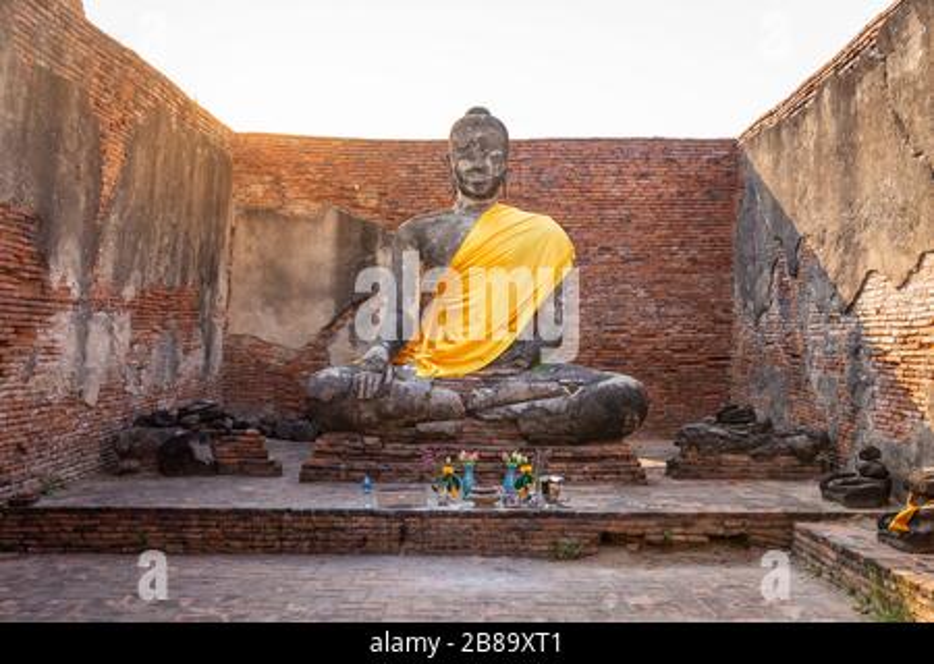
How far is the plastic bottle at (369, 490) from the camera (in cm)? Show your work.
Edges: (368, 473), (368, 508)
Physical span ≈ 22.3 cm
Span in the image = 508 − 473 = 35 px
Focal length ≈ 870 px
Depth = focal length × physical span ÷ span in the image = 870 × 22.3 ÷ 35 = 554.3 cm
